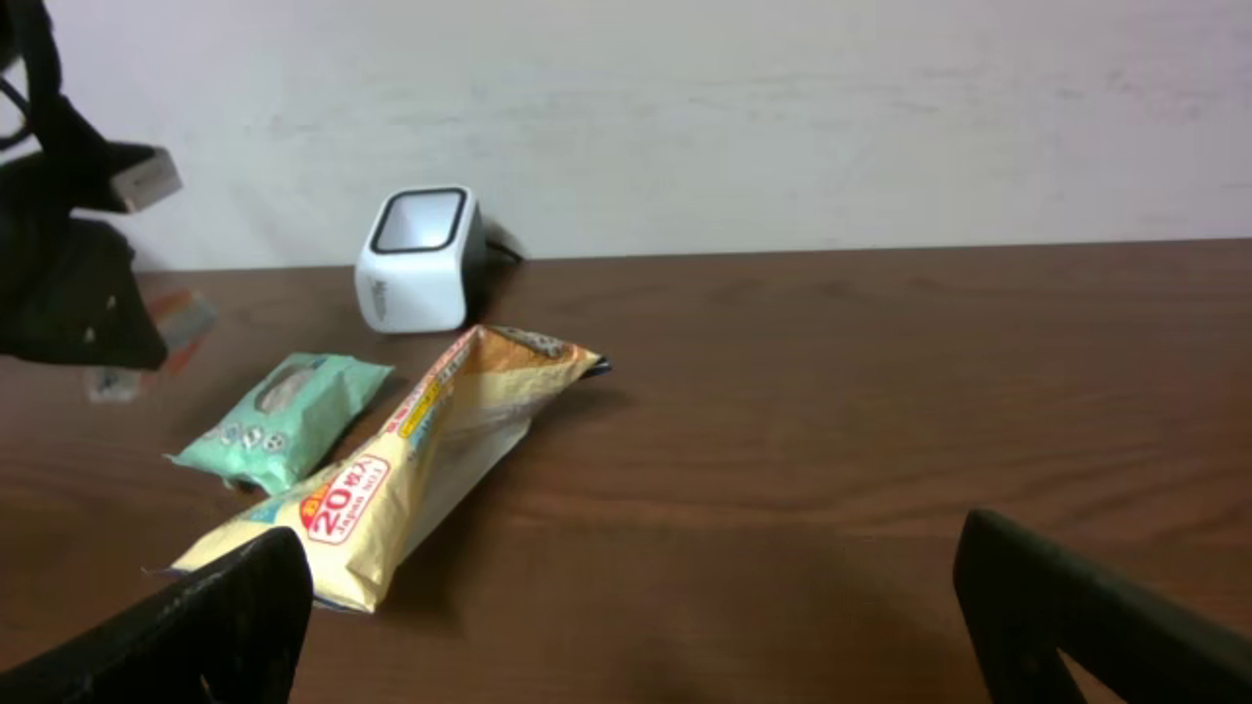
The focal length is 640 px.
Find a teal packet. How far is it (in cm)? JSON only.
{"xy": [270, 439], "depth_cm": 35.9}
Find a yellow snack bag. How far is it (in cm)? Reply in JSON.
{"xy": [372, 505], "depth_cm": 24.8}
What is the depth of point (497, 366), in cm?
33.2
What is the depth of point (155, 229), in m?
0.67
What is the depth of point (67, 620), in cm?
30.2
